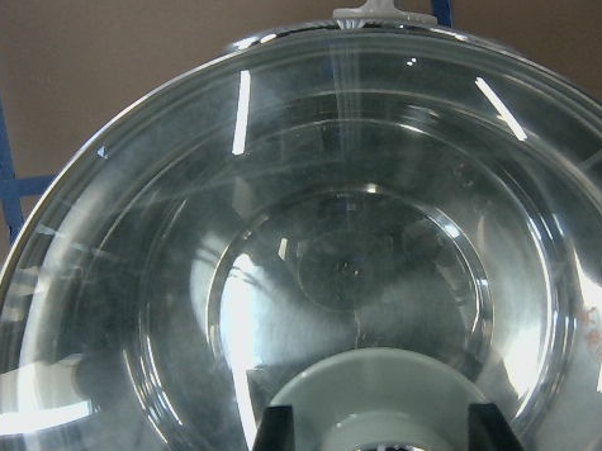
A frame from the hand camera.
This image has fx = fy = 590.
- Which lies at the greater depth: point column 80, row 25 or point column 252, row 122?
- Point column 80, row 25
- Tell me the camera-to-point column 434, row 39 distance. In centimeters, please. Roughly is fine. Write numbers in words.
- Seventeen centimetres
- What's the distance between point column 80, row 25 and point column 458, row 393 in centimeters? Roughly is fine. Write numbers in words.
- Twenty-six centimetres
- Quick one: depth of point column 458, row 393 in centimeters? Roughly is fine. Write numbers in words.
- Fifteen centimetres
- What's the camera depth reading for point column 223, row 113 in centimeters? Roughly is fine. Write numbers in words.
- Nineteen centimetres
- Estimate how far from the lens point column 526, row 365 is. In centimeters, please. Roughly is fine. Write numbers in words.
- Twenty-four centimetres
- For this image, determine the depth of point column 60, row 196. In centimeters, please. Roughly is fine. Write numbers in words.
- Eighteen centimetres
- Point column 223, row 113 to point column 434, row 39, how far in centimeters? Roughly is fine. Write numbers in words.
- Seven centimetres
